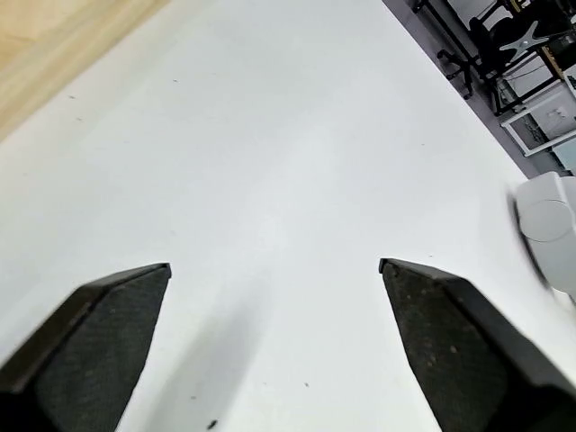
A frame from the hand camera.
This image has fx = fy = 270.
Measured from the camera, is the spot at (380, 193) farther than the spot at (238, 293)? Yes
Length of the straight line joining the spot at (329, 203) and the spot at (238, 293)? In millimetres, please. Best guess: 87 millimetres.
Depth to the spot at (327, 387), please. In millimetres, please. 140 millimetres or so.
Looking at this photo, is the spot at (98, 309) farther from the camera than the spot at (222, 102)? No
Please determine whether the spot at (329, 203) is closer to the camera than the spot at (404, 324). No
